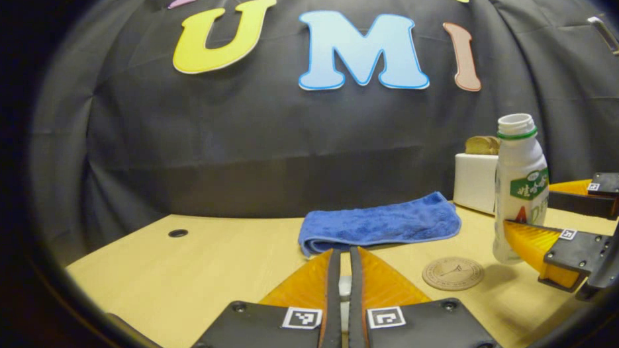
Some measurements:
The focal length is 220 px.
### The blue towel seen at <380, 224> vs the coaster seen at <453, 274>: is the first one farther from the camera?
yes

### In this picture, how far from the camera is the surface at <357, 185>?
66.0 centimeters

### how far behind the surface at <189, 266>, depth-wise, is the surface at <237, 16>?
21.7 centimeters

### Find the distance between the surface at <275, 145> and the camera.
64.0 centimeters

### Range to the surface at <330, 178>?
65.7 centimeters

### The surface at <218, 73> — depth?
59.7 centimeters

